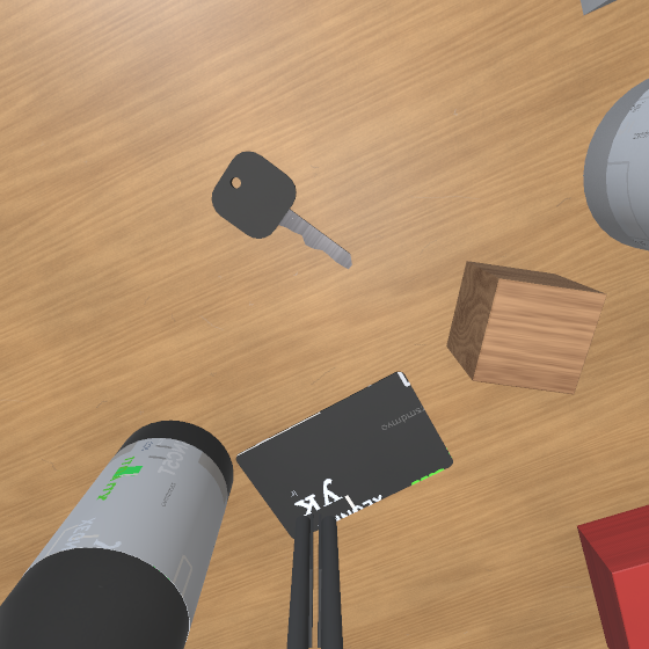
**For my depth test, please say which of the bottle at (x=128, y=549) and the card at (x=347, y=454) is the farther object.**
card

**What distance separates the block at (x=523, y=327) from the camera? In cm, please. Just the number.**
15.5

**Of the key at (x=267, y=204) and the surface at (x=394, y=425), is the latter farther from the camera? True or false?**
true

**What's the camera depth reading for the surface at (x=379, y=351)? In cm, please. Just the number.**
19.7

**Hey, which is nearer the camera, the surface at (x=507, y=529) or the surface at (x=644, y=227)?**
surface at (x=644, y=227)

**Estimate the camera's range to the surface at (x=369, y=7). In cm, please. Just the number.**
16.0

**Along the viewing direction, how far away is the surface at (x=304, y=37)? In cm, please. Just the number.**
16.2

